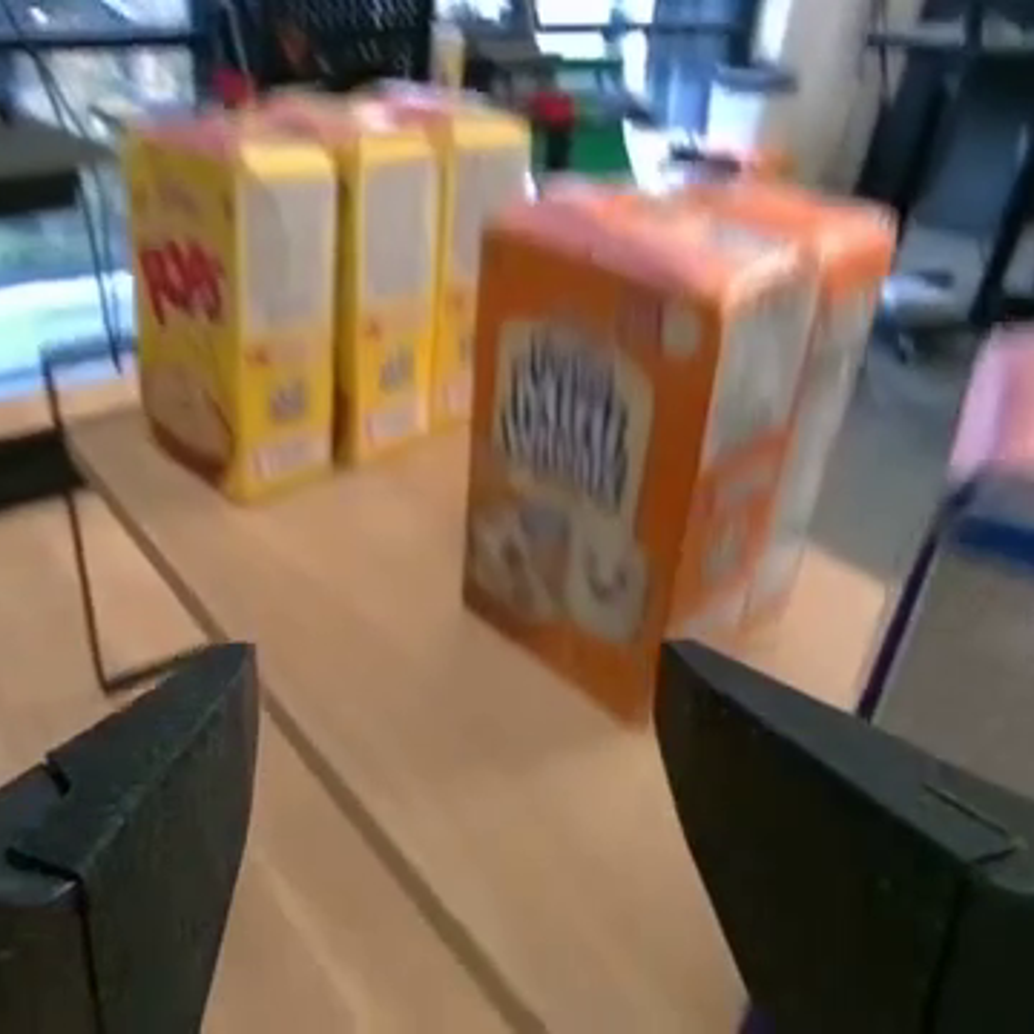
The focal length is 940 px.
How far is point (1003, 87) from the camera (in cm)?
337.7
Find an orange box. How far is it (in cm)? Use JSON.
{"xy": [644, 305], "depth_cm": 19.9}
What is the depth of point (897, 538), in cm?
219.7
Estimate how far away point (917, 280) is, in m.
3.666
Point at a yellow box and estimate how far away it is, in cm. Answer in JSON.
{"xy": [231, 185], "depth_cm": 28.9}
